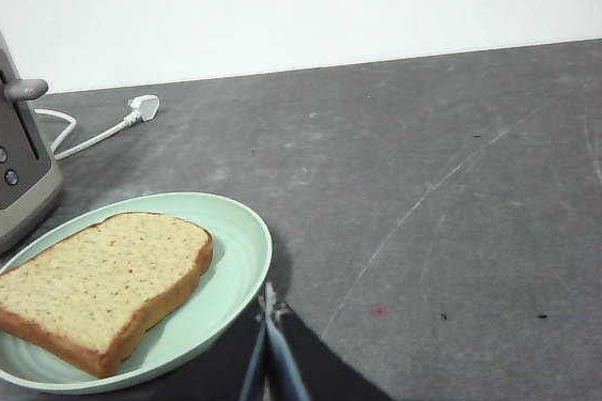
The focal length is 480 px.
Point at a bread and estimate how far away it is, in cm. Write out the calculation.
Pixel: (94, 282)
Edge pixels: (25, 340), (211, 239)
Span in the image = sqrt((211 - 25)**2 + (340 - 239)**2) = 212 px
Physical span ~ 13.5 cm
Depth = focal length * physical span / span in the image = 480 * 13.5 / 212 = 30.6 cm
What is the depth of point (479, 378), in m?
0.24
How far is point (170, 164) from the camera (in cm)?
52.6
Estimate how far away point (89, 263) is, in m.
0.33
